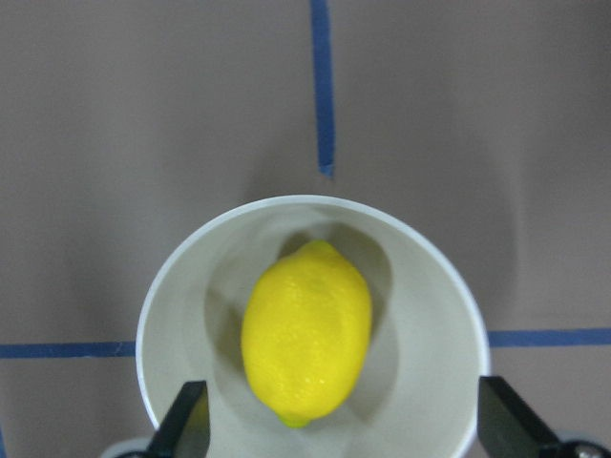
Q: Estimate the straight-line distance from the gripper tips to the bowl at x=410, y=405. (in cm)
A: 8.3
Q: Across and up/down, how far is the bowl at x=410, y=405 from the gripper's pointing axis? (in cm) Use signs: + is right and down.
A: 4.0, 3.9
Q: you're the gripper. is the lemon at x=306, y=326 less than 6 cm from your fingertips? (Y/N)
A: Y
